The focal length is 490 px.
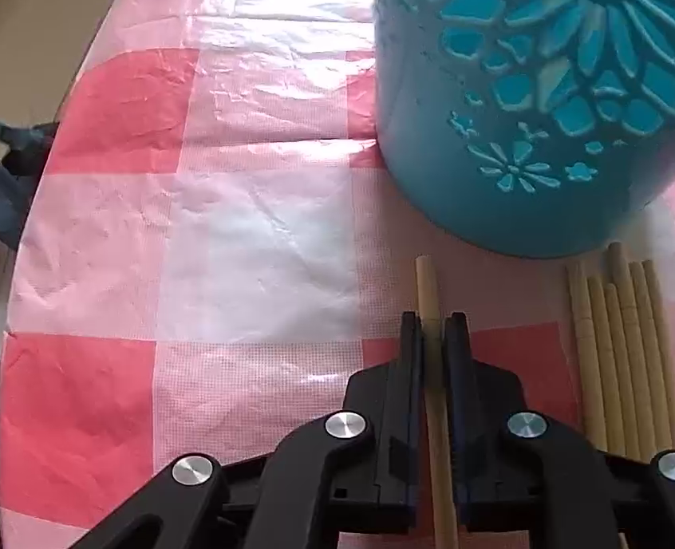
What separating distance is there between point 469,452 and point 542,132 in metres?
0.061

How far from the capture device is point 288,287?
137 millimetres

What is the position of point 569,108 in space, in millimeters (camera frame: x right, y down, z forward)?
(41, -29, 77)

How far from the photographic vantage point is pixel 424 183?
132mm

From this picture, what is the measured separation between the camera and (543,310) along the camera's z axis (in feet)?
0.437

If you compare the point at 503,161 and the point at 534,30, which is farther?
the point at 503,161

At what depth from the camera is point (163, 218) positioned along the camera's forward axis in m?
0.145

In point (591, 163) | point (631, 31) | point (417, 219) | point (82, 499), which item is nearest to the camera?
point (631, 31)

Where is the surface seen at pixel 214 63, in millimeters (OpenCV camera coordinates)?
(-49, -77, 169)

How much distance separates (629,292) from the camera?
0.432 feet

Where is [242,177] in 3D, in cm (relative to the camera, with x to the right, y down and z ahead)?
(-3.0, -3.0, 15.1)

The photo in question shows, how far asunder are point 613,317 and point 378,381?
79 mm

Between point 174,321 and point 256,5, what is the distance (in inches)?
5.26

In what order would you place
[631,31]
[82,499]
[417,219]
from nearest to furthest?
[631,31] → [82,499] → [417,219]

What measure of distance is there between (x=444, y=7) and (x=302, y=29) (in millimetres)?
117

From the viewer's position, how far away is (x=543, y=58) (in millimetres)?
70

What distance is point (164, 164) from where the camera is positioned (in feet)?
0.500

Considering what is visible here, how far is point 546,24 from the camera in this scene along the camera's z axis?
0.063 metres

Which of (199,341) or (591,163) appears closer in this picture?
(591,163)

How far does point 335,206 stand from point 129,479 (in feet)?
0.327

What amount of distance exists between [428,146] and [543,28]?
5.4 cm

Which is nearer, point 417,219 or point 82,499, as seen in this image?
point 82,499

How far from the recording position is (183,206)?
14.7cm
